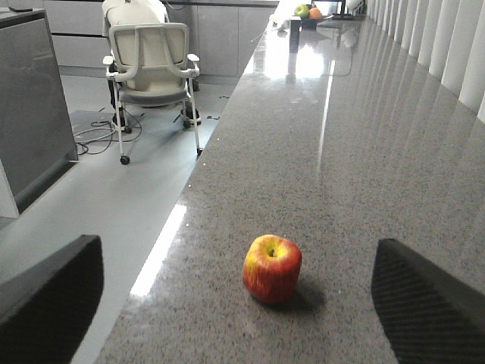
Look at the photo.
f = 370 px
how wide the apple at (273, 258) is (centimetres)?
6.1cm
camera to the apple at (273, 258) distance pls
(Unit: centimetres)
41.9cm
